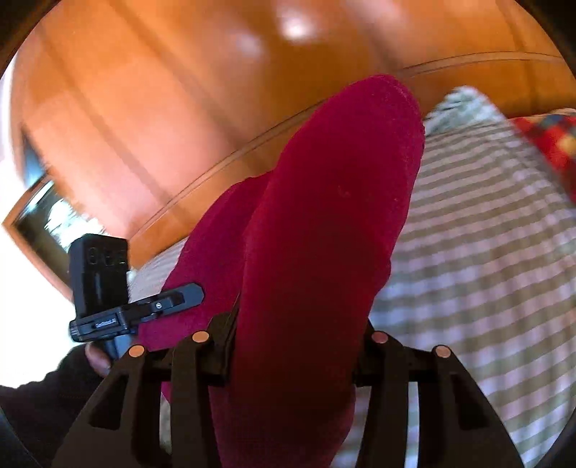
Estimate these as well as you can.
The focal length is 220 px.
**farther from camera: the point at (174, 240) or the point at (140, 123)?**
The point at (174, 240).

**Please verify whether the lens is less than 4 inches from the point at (463, 153).**
No.

**Guess how far the point at (433, 157) is from the lens.**
11.1 inches.

**How far are the point at (433, 157) and the point at (441, 115) from each other?**
5.3 inches.

**Compared with the point at (441, 115), is the point at (275, 143) farther from the camera?**
Yes.

**Quick one: depth of the point at (222, 64)?**
15.0 inches.

**Next, the distance between the point at (222, 64) and the point at (275, 143).**
9.8 inches.

